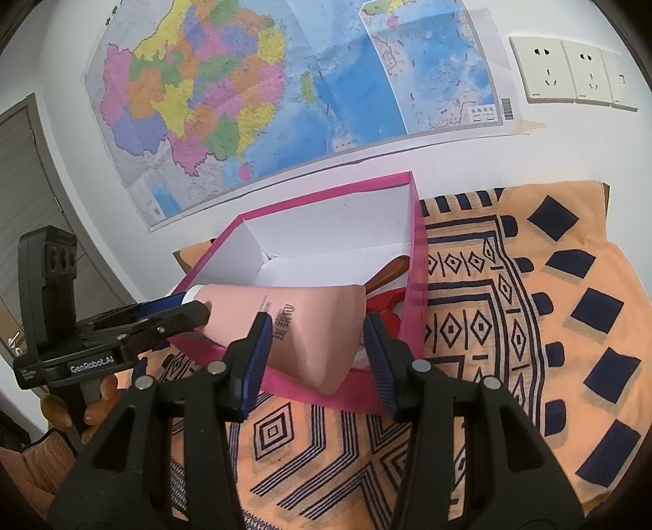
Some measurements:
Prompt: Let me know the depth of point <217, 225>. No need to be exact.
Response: Approximately 21 in

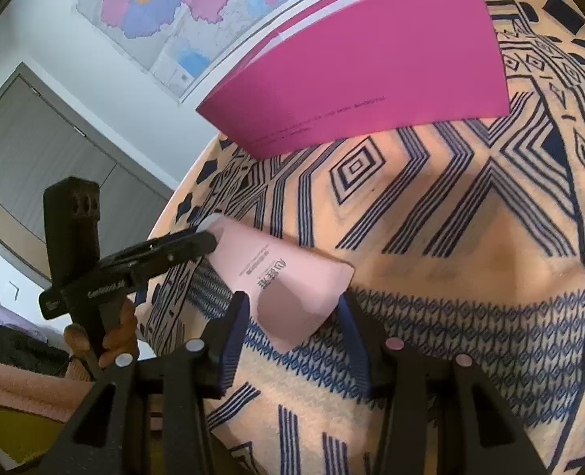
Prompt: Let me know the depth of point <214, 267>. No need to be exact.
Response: Approximately 7 in

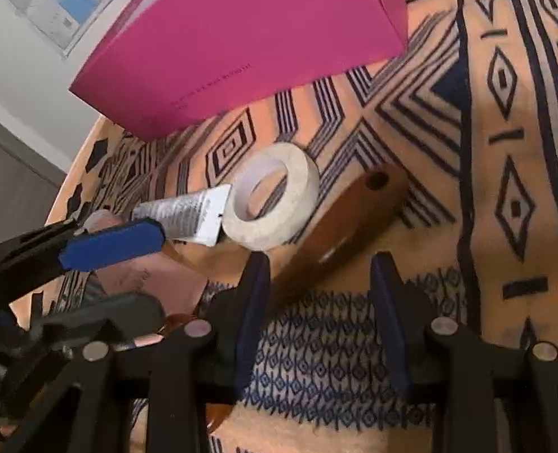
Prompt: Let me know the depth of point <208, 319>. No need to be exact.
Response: Approximately 3 in

